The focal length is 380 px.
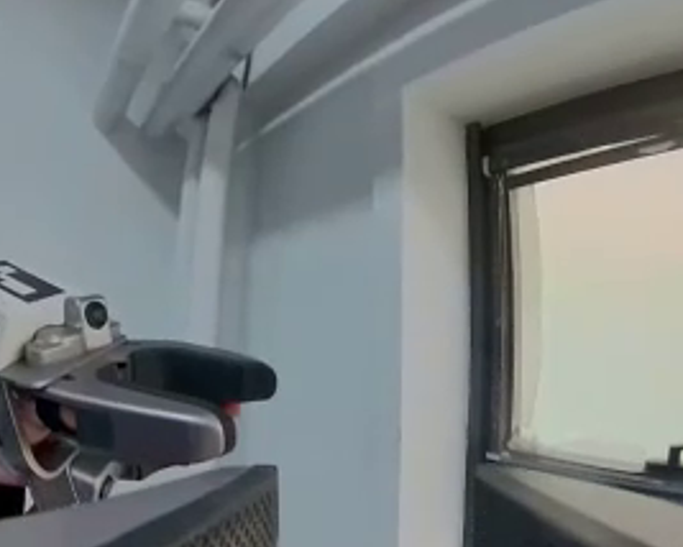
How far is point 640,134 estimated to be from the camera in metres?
0.651

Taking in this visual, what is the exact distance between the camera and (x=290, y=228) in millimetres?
1181

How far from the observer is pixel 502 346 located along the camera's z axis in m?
0.883

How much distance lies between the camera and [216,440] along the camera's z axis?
154 mm

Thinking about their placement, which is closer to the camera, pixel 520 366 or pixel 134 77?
pixel 520 366

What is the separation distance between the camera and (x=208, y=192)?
117.1cm

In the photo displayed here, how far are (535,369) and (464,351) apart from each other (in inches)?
7.51

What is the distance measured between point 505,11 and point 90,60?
160.9 cm

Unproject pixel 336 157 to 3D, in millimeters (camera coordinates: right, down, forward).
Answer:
(-15, -314, 1022)

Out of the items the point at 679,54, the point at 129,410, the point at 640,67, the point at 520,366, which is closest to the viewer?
the point at 129,410

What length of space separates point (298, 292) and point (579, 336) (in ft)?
2.481

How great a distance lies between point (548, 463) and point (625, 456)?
0.178m

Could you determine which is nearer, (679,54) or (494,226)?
(679,54)

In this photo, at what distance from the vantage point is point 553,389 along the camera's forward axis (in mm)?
839

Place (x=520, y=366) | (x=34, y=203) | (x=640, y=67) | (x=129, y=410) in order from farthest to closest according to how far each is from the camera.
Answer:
(x=34, y=203)
(x=520, y=366)
(x=640, y=67)
(x=129, y=410)

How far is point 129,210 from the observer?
4.841ft

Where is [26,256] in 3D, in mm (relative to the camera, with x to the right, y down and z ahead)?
(-1173, -68, 1240)

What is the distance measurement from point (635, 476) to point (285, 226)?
1.143 meters

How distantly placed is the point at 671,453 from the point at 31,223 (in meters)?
2.049

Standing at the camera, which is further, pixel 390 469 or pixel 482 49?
pixel 390 469

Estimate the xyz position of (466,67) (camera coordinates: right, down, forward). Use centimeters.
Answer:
(25.3, -42.8, 72.3)

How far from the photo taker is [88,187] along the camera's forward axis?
4.544 feet

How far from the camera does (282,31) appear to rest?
3.477ft
